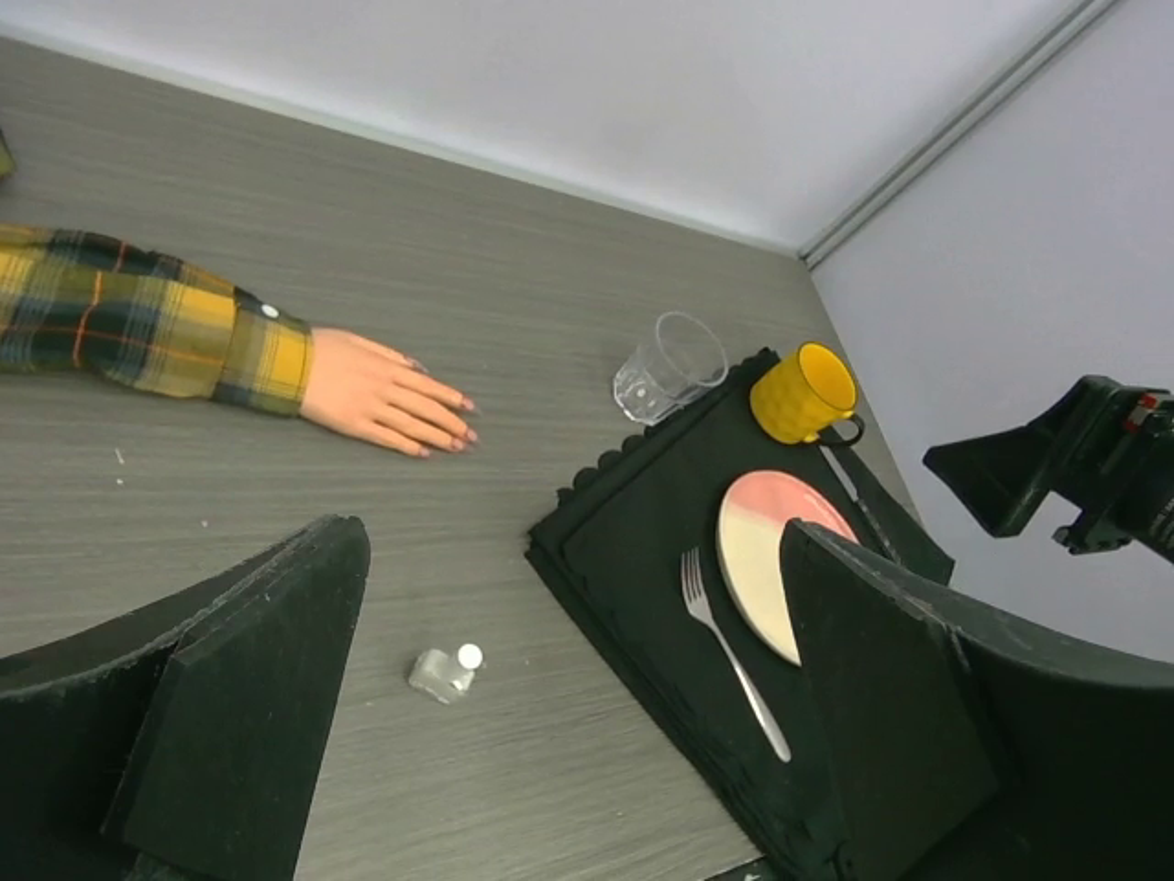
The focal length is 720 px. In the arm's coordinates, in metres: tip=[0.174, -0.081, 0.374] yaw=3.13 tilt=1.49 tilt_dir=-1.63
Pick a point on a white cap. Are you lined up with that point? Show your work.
White cap: at (470, 656)
Where the gripper would land if lowered straight down: (261, 790)
Error right in the image ≈ 0.094 m
Error up in the image ≈ 0.073 m
Image right, in the arm's axes = (cos(yaw), sin(yaw)) = (cos(3.13), sin(3.13)) = (-1.000, 0.012)
Image up, in the arm's axes = (-sin(yaw), cos(yaw)) = (-0.012, -1.000)
Move = error right · image right + error up · image up = 0.094 · (-1.000, 0.012) + 0.073 · (-0.012, -1.000) = (-0.095, -0.072) m
Target = tip + move = (0.174, -0.081) + (-0.095, -0.072) = (0.079, -0.153) m
Distance to move = √((-0.095)² + (-0.072)²) = 0.119 m
Lined up (within 0.02 m)? 0.119 ≥ 0.02, so no
